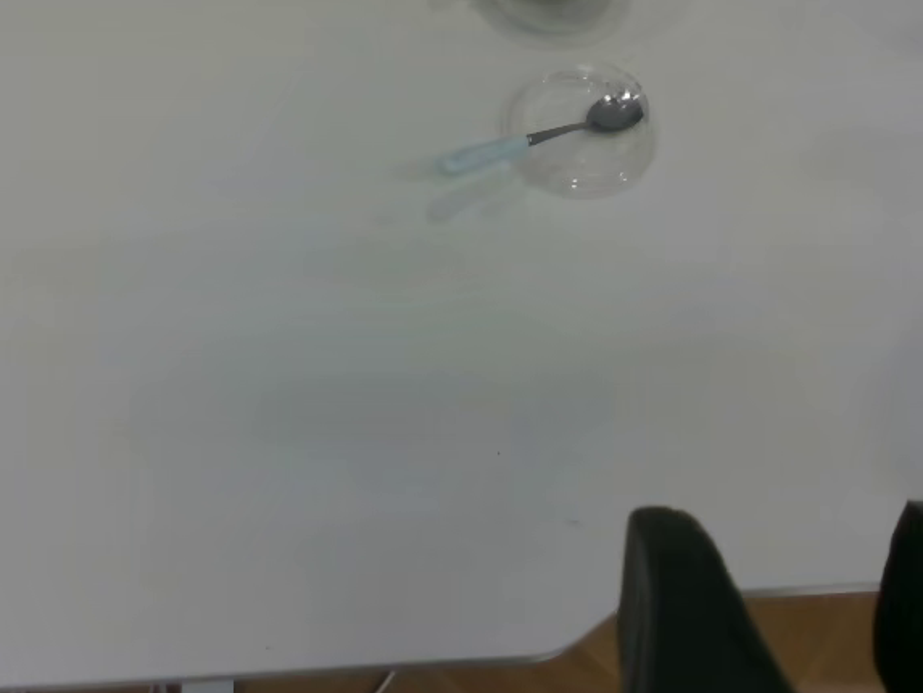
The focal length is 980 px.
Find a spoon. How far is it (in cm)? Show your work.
Position in the image: (612, 113)
Edges: (441, 170), (640, 104)
Size in the image = √((640 - 441)² + (170 - 104)²) = 210 px
Actual size ≈ 12.1 cm
Distance = focal length · actual size / size in the image = 980 · 12.1 / 210 = 56.5 cm
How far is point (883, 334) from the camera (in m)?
0.512
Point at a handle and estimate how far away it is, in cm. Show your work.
Position in the image: (469, 158)
Edges: (441, 167), (527, 142)
Size in the image = √((527 - 441)² + (167 - 142)²) = 90 px
Actual size ≈ 5.1 cm
Distance = focal length · actual size / size in the image = 980 · 5.1 / 90 = 55.5 cm
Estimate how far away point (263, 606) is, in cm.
44.9
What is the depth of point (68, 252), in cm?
52.3
